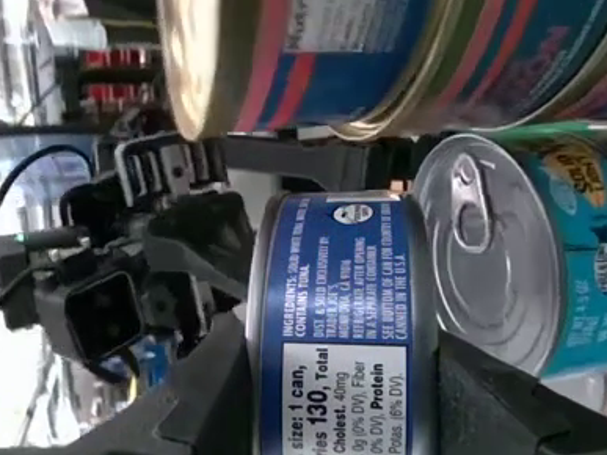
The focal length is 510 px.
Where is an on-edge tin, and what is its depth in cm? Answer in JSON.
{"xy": [342, 328], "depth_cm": 9.1}
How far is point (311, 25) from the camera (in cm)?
8.9
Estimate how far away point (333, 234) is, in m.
0.10
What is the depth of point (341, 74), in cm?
10.0
